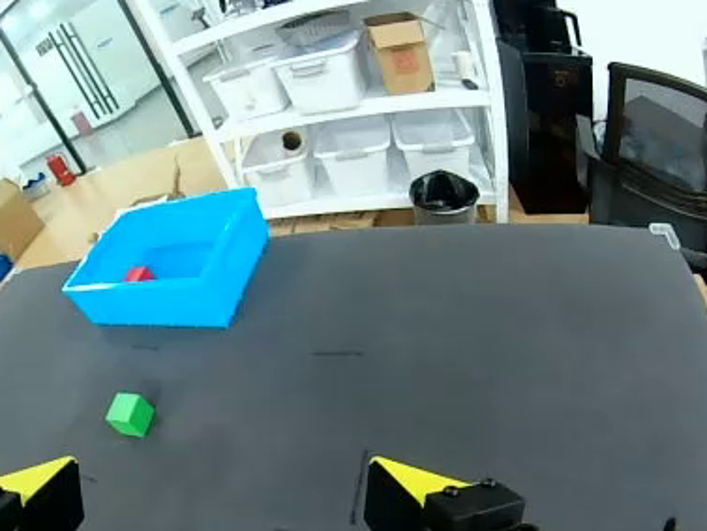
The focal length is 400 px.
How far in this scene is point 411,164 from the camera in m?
1.490

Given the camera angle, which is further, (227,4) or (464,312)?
(227,4)

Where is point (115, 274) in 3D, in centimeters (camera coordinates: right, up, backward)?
(-32.4, -0.6, -47.8)

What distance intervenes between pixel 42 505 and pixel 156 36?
161.2cm

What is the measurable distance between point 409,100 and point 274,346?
3.880ft

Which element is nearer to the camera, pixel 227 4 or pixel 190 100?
pixel 227 4

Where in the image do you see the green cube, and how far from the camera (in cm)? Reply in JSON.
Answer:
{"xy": [130, 417], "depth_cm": 28.7}

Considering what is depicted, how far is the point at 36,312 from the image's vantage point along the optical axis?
49.1 cm

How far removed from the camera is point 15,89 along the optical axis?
2833mm

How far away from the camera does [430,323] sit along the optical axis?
1.153 feet

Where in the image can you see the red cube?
[137, 273]

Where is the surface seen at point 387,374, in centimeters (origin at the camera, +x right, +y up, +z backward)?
(3.0, -8.7, -31.8)

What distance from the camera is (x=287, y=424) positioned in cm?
29.6

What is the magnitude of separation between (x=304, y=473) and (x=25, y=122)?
4840 mm

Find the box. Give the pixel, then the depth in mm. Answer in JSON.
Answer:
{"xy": [167, 299], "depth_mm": 370}

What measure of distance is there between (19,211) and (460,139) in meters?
3.134

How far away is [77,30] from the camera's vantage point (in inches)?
103.43

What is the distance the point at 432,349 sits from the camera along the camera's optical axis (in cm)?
32.9

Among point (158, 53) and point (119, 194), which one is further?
point (158, 53)

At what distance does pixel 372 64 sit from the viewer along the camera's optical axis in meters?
1.425
